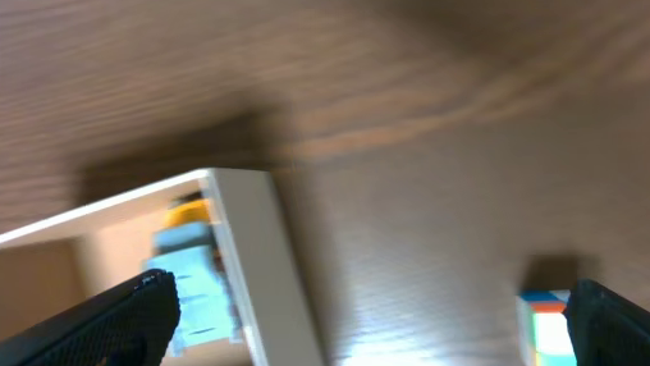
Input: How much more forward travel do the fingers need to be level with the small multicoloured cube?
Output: Around 11.4 centimetres
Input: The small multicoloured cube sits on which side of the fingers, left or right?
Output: Right
